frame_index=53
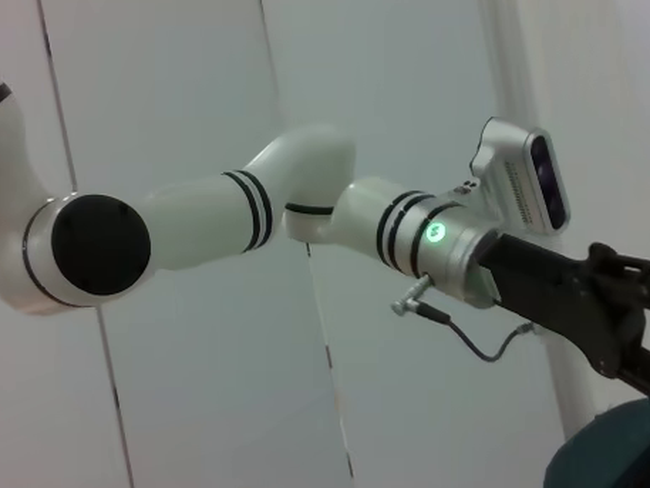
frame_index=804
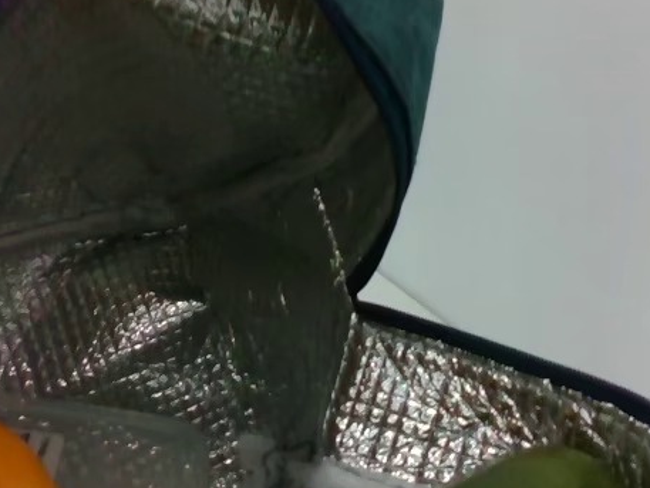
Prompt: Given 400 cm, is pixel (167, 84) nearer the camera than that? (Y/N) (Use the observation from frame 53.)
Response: Y.

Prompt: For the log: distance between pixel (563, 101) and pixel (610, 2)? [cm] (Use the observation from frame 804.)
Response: 5 cm.

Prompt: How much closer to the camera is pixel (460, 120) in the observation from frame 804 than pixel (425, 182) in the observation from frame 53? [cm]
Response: 110 cm.

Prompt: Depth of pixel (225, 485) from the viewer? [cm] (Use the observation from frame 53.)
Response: 159 cm.

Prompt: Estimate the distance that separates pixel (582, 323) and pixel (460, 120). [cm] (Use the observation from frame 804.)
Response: 12 cm.

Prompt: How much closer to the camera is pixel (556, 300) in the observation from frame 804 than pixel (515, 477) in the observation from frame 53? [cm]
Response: 110 cm.

